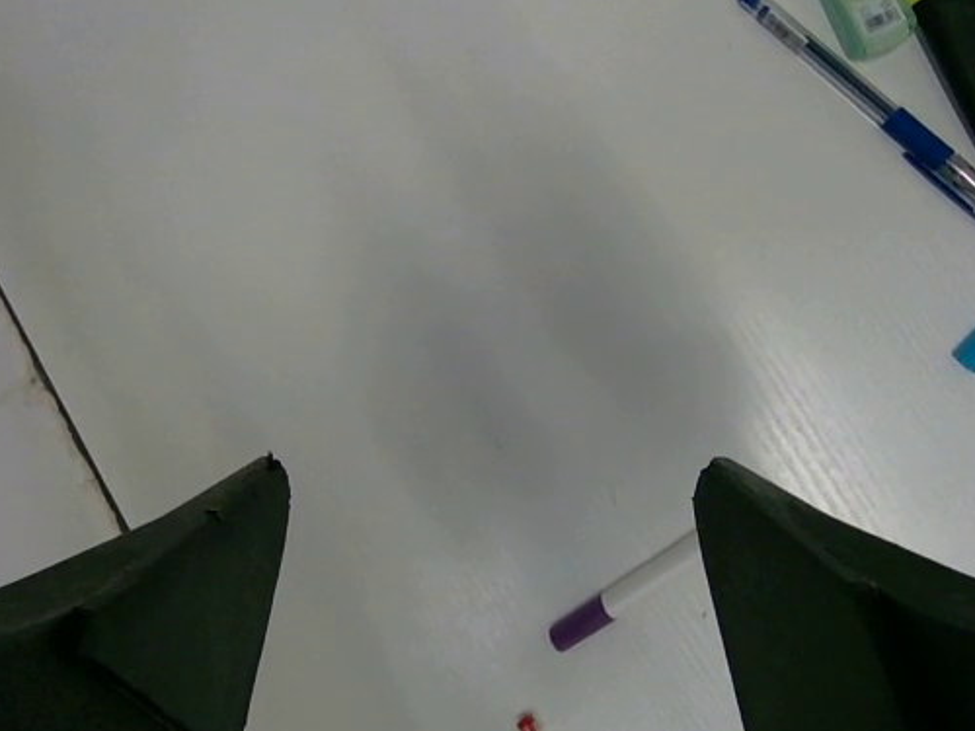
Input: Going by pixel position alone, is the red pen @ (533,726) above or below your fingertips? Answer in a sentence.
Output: In the 2D image, the red pen @ (533,726) is below the fingertips.
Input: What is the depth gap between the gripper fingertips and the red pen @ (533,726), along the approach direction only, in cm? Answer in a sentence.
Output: To be level with the red pen @ (533,726), the gripper must still advance 2.5 cm.
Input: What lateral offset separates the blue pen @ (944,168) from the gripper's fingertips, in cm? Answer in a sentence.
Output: The left/right gap between the gripper fingers and the blue pen @ (944,168) measures 18.6 cm to the right.
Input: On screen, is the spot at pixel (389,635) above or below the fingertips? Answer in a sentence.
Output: The spot at pixel (389,635) appears below the fingertips in the camera image.
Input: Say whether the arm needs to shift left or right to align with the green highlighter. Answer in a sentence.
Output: For alignment with the green highlighter, the direction of travel is right.
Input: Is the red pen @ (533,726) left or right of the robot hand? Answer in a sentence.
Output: Relative to my fingers, the red pen @ (533,726) is on my right.
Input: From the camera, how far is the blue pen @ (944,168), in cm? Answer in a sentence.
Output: Relative to the camera, the blue pen @ (944,168) sits at a depth of 31.4 cm.
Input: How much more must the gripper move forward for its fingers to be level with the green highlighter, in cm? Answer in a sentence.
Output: Ignoring sideways offset, the green highlighter is ahead of the fingertips along the approach axis by 23.1 cm.
